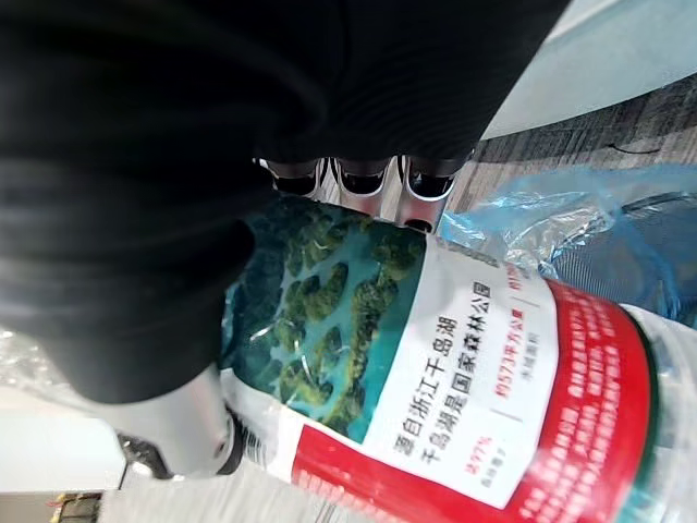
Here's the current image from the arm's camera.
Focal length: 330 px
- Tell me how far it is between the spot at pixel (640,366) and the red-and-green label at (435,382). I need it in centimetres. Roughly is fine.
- Close to 5 cm.
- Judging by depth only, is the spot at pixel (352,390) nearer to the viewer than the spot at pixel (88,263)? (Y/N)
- N
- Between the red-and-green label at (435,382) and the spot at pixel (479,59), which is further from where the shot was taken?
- It would be the red-and-green label at (435,382).
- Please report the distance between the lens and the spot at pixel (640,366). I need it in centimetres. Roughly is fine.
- Approximately 8 cm.
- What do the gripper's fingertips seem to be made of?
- Silvery metal
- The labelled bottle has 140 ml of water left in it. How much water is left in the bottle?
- 140 ml
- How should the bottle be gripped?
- Grip it gently around its sides so the thin plastic doesn't get crushed.
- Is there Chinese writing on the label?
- Yes, the label has Chinese writing on it.
